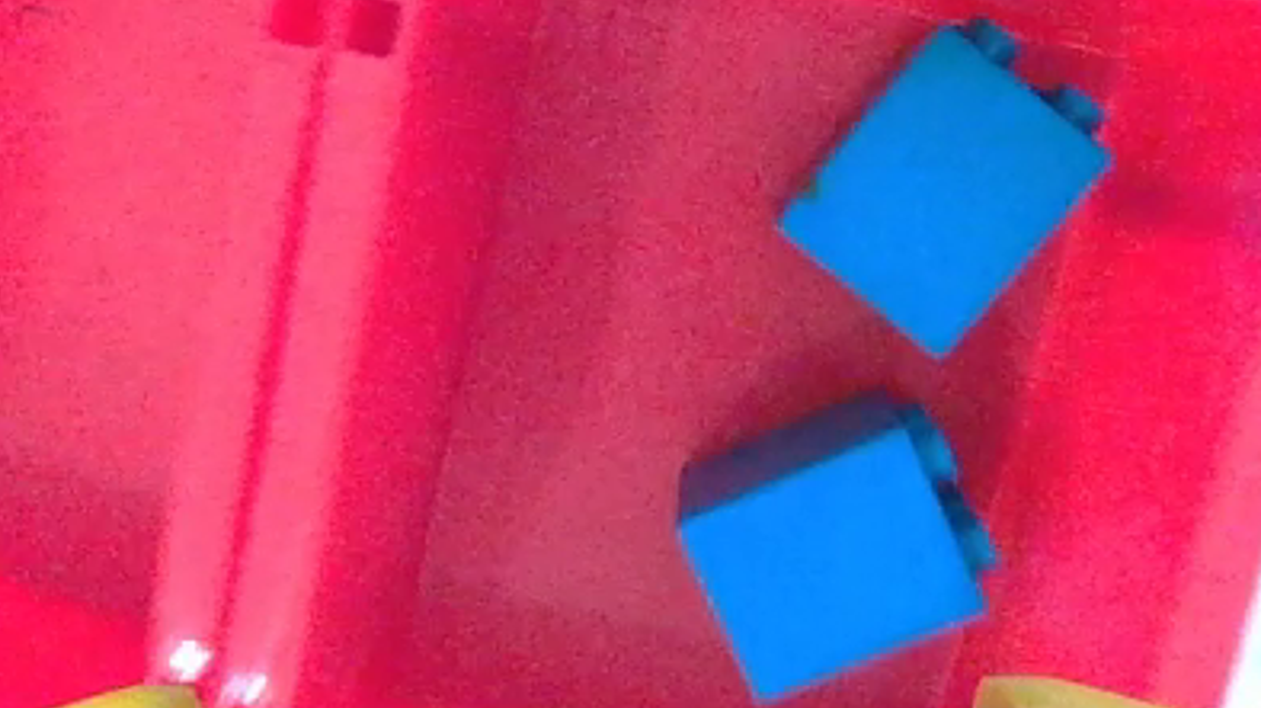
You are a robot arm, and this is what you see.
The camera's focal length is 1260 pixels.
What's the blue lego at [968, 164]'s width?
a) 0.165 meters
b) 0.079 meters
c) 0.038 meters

c

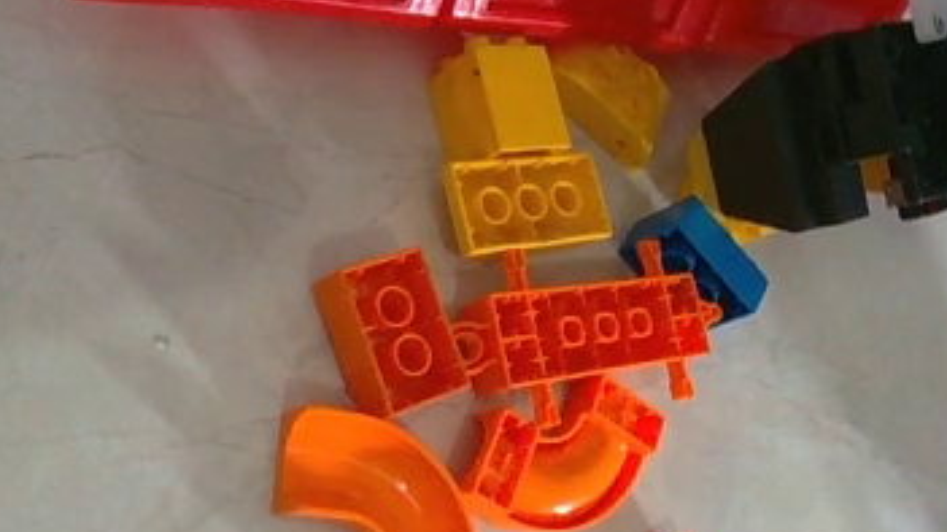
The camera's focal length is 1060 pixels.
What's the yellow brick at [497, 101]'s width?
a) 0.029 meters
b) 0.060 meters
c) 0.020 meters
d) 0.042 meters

d

